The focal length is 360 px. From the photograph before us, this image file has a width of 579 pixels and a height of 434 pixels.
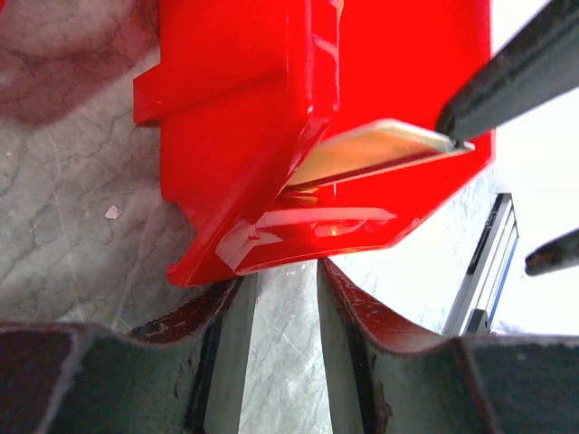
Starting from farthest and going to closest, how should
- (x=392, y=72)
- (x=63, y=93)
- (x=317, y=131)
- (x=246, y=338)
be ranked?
(x=392, y=72) → (x=246, y=338) → (x=63, y=93) → (x=317, y=131)

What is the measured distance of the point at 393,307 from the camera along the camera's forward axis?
90 millimetres

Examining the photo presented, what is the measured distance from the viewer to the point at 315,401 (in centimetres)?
18.8

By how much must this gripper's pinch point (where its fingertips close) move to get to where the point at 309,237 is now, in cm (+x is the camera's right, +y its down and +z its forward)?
(0.6, -1.2, -2.0)

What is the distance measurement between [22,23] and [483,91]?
119mm

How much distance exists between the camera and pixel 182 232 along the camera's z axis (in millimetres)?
131

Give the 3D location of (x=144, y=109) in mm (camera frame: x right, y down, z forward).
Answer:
(-46, -35, 114)

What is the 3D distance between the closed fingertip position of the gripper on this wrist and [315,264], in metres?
0.040

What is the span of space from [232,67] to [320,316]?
10.1 cm

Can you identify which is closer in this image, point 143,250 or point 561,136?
point 143,250

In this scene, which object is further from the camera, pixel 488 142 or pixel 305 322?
pixel 305 322

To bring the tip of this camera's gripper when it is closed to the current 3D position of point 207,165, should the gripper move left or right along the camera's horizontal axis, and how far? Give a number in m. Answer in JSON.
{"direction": "left", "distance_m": 0.024}

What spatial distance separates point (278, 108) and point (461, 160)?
10.8 centimetres

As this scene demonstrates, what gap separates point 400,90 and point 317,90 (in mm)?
112

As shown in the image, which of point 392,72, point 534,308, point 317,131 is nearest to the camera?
point 317,131

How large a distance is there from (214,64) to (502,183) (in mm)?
505

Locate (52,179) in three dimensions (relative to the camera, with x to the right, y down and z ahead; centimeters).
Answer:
(-6.8, -1.1, 10.1)

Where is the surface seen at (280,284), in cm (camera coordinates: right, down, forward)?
(-0.4, 3.1, 16.8)

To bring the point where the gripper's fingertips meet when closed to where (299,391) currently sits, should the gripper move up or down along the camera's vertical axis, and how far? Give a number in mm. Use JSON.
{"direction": "down", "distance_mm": 68}

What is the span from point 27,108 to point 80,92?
1.5cm

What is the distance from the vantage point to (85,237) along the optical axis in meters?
0.107

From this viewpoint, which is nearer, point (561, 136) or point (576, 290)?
point (561, 136)

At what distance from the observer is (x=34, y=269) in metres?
0.098

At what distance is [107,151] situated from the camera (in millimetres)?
112

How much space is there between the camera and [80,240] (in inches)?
4.20

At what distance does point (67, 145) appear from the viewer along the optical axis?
0.104m

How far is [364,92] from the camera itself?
17.1cm
